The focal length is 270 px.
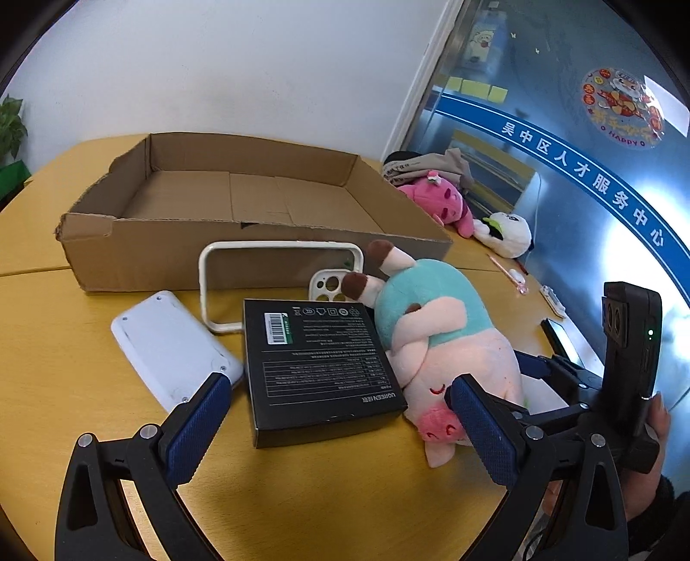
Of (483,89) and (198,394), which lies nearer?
(198,394)

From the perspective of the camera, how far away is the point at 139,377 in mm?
150

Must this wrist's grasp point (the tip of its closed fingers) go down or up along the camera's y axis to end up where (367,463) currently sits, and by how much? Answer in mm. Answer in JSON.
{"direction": "down", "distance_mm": 87}

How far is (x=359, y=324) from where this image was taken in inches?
8.19

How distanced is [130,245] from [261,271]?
12.4cm

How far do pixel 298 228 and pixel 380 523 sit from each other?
23.7 cm

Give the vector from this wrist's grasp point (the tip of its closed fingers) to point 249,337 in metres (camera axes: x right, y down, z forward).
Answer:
(-0.060, -0.009, 0.035)

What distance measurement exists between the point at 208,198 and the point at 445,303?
1.190ft

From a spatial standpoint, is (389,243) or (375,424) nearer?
(375,424)

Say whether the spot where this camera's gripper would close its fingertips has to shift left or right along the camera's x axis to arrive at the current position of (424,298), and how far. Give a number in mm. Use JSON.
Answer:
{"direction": "right", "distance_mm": 62}

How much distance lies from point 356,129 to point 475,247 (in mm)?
731

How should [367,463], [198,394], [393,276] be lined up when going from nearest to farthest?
[198,394]
[367,463]
[393,276]

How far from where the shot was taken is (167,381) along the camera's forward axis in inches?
5.41

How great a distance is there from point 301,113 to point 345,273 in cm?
90.4

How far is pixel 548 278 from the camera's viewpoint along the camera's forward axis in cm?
65.1

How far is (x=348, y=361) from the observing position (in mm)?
177

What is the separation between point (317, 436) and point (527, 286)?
664 millimetres

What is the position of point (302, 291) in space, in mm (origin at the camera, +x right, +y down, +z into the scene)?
(-41, -7, 282)

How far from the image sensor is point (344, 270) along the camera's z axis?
260mm

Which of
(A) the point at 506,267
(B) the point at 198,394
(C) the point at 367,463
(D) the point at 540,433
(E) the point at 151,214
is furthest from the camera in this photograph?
(A) the point at 506,267

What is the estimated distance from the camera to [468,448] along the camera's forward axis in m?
0.196

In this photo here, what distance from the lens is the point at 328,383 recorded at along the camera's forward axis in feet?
0.524

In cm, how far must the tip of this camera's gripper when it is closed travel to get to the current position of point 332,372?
3.9

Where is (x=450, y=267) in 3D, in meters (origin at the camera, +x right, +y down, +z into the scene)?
(0.092, -0.026, 0.211)

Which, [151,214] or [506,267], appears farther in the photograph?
[506,267]

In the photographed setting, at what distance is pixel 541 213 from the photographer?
64.7 centimetres

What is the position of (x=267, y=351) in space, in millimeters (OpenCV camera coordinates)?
(-47, 34, 163)
